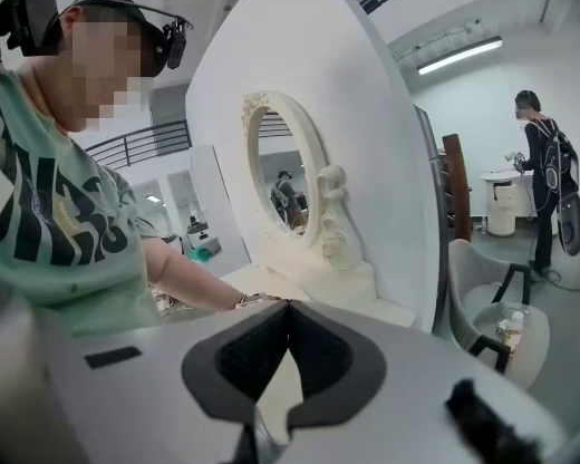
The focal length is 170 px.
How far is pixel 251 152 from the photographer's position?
2.725 ft

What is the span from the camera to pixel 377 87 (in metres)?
0.270

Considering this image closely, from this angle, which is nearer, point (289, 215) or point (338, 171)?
point (338, 171)

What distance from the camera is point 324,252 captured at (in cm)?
57.8

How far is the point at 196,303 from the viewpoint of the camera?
413 mm

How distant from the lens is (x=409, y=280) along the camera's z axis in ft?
1.298

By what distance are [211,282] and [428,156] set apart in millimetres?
654

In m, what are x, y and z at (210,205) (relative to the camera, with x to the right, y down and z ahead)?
(-0.854, -0.273, 1.680)

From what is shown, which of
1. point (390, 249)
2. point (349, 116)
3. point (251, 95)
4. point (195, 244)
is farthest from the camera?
point (195, 244)

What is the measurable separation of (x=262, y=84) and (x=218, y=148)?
43.93 inches

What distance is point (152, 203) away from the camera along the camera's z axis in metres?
3.407

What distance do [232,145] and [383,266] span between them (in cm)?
121.6

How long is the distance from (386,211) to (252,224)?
3.631ft

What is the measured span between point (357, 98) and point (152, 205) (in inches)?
186.01

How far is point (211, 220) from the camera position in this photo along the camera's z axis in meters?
1.700

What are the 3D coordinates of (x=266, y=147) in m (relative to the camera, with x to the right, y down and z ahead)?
(-0.121, -0.424, 0.780)

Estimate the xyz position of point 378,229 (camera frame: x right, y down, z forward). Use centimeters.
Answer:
(24.2, -0.5, 42.9)

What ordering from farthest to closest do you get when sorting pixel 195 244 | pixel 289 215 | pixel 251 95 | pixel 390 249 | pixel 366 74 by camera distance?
pixel 195 244 > pixel 289 215 > pixel 251 95 > pixel 390 249 > pixel 366 74

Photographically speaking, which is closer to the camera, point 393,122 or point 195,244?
point 393,122

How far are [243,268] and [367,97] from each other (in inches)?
44.24

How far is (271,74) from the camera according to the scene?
505 millimetres

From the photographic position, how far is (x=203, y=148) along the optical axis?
5.157 feet

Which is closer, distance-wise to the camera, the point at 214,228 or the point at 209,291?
the point at 209,291
